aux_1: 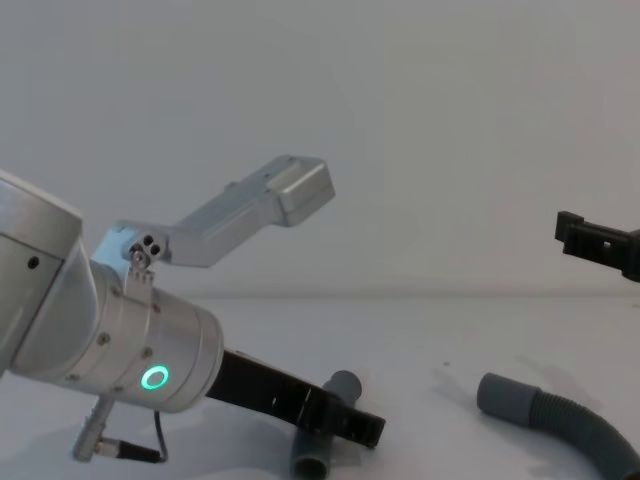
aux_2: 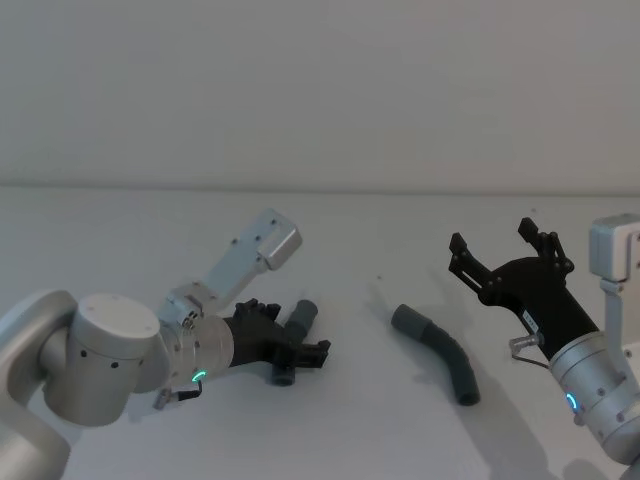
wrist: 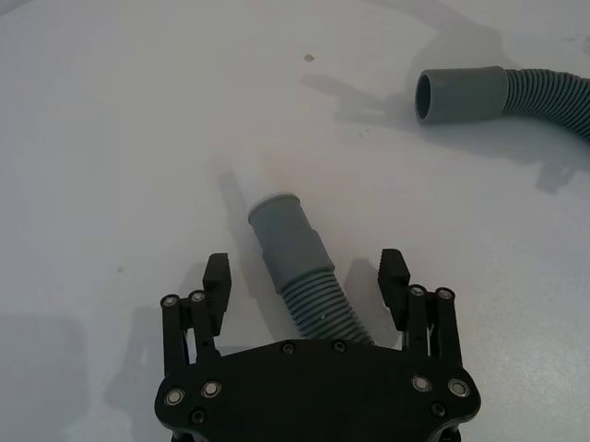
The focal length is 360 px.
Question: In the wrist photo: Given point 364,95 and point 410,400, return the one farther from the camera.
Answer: The more distant is point 364,95.

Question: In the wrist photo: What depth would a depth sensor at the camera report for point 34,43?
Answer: Point 34,43 sits about 217 mm away.

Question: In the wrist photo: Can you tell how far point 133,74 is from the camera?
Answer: That's 213 mm.

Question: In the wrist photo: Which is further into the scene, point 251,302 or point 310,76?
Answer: Point 310,76 is the more distant one.

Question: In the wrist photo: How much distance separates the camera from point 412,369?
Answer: Looks like 108 mm.

